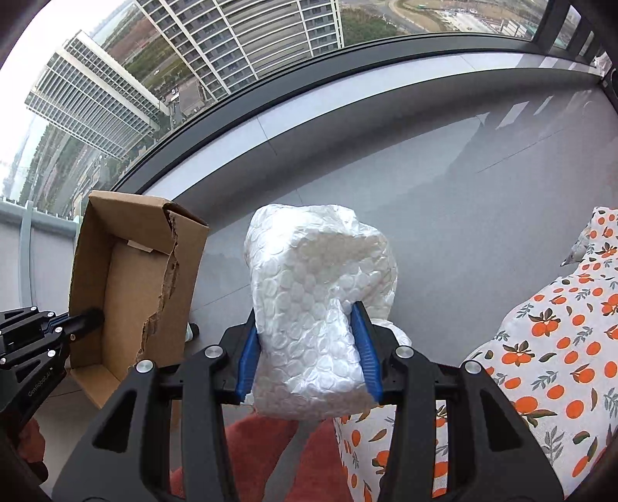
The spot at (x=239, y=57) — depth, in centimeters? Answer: It's about 52.7 centimeters away.
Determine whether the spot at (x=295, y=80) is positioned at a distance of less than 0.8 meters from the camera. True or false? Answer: true
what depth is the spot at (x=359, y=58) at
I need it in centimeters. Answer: About 55.8 centimeters from the camera.
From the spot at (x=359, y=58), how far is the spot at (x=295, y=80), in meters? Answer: Estimated: 0.224 meters.
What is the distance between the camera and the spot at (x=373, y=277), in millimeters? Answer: I'd estimate 126 millimeters.
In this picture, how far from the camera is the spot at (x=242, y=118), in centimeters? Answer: Close to 61.2 centimeters.
